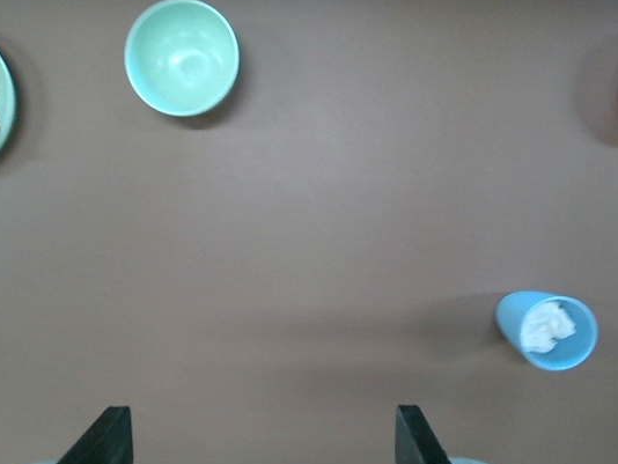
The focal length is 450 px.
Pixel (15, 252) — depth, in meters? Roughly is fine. The camera is 0.60 meters from pixel (15, 252).
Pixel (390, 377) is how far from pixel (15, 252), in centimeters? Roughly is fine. roughly 54 centimeters
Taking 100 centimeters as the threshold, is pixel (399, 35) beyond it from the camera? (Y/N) N.
